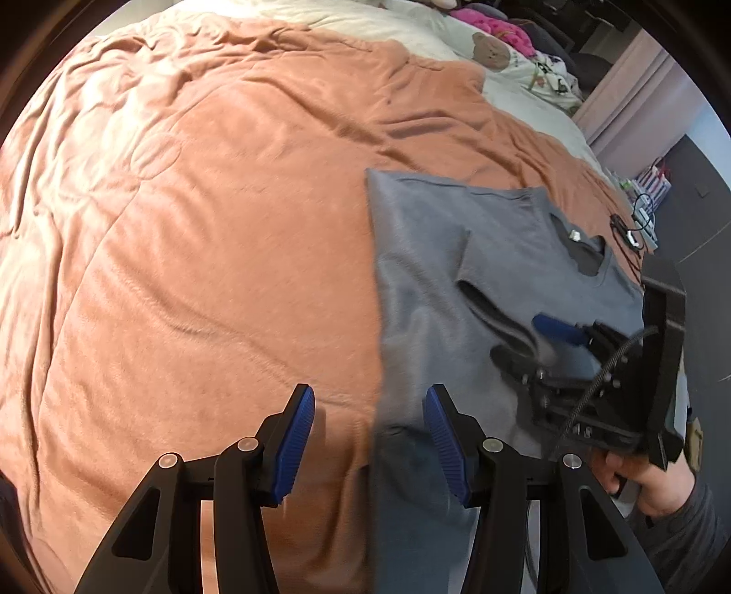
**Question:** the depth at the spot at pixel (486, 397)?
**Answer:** 6.6 inches

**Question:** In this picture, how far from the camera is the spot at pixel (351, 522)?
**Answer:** 4.8 inches

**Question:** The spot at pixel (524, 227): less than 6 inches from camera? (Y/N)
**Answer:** N

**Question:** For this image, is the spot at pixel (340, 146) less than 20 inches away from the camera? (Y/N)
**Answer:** Y

